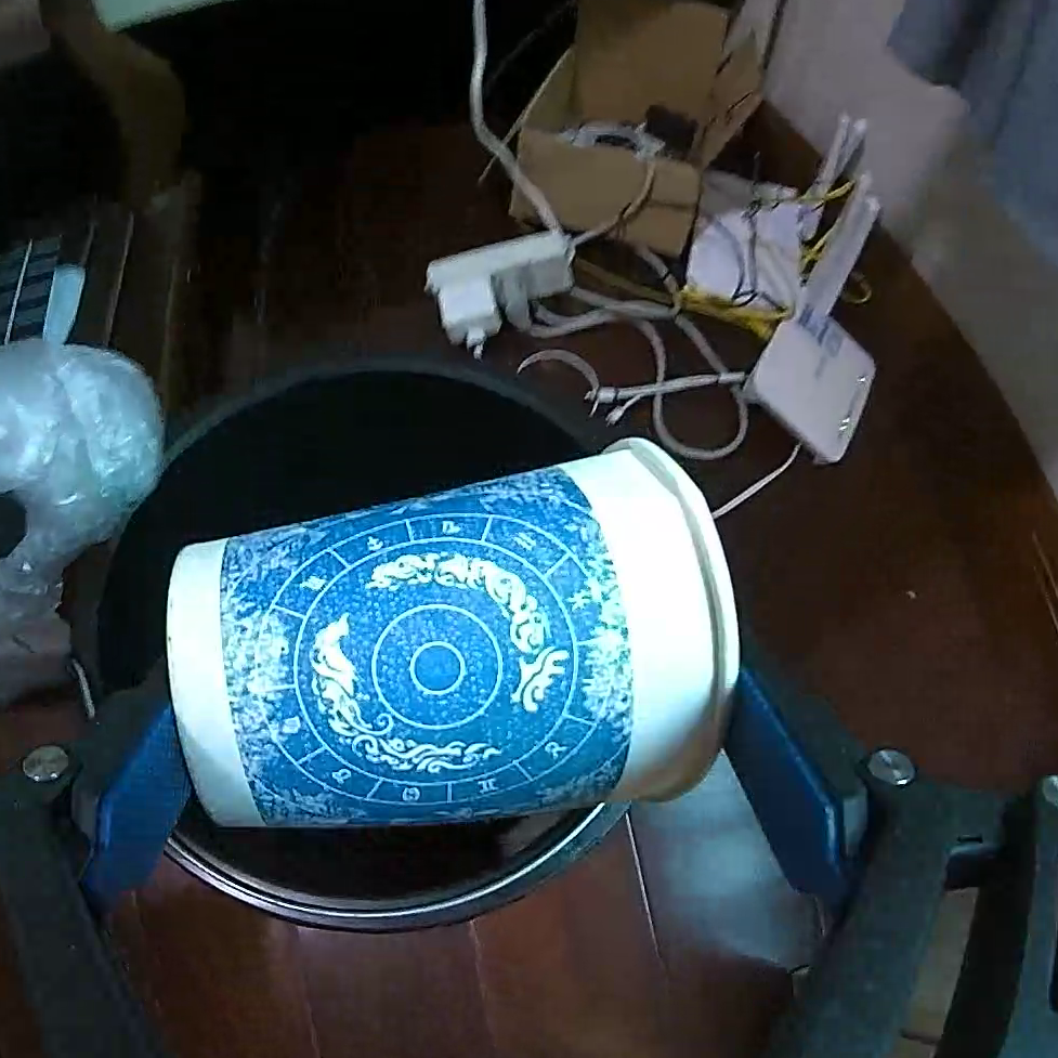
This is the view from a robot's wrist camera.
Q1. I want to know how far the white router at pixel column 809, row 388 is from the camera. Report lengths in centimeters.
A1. 54.3 cm

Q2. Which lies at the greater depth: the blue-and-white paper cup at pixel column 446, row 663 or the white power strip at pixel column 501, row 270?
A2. The white power strip

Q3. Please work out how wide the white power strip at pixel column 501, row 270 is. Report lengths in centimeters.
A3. 8.2 cm

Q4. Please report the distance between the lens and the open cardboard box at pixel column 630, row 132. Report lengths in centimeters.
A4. 74.6 cm

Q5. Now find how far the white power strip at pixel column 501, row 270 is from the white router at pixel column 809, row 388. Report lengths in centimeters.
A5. 30.3 cm

